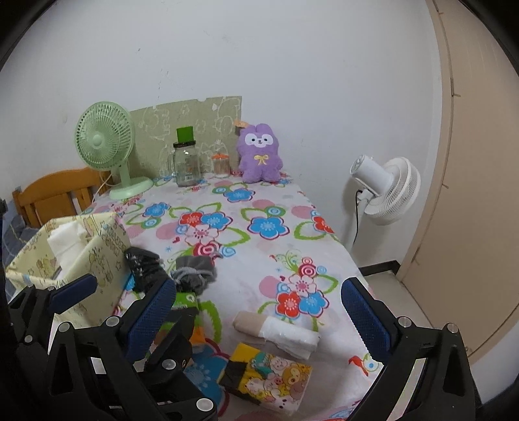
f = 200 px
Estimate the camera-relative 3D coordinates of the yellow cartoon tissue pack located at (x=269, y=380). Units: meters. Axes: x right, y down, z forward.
[0.010, 0.136, 0.131]
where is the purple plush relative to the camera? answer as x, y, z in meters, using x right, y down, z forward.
[0.008, -0.183, 0.587]
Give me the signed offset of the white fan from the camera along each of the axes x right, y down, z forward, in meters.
[0.481, -0.132, 0.591]
